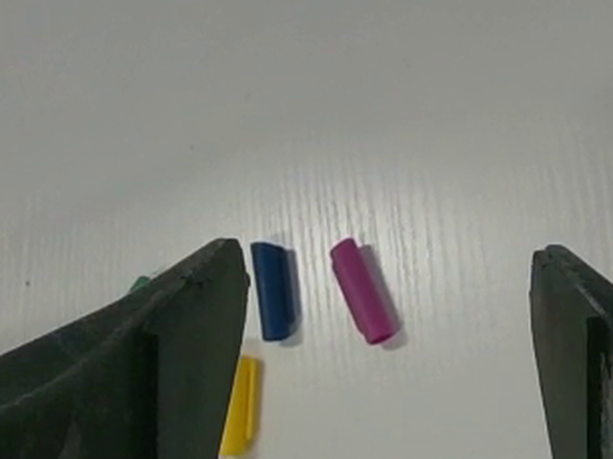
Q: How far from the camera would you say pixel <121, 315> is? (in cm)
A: About 11.0 centimeters.
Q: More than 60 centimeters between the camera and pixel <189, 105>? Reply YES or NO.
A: NO
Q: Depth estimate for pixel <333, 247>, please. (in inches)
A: 12.5 inches or so.
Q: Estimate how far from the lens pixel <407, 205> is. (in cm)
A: It's about 31.4 centimeters away.
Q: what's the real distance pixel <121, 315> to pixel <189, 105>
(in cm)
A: 29.4 centimeters or so.
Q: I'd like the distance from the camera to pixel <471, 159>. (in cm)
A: Estimated at 30.1 centimeters.
